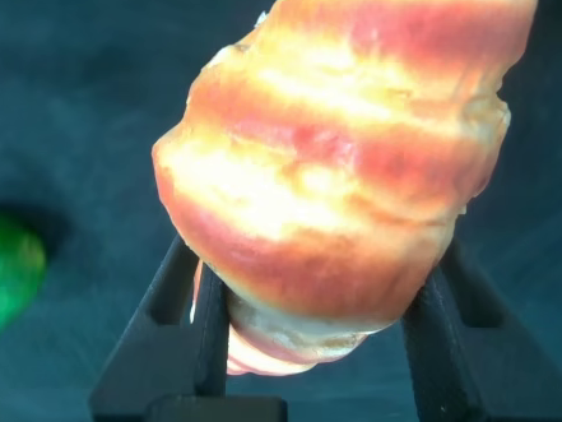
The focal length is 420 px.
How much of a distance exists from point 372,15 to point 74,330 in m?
0.25

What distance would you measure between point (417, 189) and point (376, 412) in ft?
0.68

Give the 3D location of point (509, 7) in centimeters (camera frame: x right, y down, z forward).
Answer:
(3.8, -3.4, 6.9)

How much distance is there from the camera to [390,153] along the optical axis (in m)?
0.07

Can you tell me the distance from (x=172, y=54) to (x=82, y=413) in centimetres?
27.7

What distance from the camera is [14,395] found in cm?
30.2

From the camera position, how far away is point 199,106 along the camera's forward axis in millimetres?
82

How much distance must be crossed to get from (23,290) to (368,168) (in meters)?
0.18

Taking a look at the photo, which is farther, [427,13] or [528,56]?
[528,56]

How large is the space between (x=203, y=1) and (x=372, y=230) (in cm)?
10.7

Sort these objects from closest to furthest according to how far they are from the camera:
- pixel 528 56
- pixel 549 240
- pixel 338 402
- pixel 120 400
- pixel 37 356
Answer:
pixel 120 400 < pixel 528 56 < pixel 549 240 < pixel 338 402 < pixel 37 356

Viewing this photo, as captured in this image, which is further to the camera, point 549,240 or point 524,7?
point 549,240

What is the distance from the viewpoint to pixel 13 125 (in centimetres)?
17.6

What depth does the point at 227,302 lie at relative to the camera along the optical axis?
0.09 meters

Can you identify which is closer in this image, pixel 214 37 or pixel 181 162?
pixel 181 162

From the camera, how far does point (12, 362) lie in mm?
279

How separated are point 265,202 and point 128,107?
0.372 ft

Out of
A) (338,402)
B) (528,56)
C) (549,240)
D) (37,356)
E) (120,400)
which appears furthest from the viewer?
(37,356)

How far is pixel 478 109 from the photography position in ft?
0.24

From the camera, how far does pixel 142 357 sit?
7.0cm

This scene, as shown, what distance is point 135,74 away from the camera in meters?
0.15

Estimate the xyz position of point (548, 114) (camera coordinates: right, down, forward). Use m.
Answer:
(0.089, -0.032, 0.138)

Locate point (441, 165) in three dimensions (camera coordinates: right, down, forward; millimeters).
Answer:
(28, -8, 71)
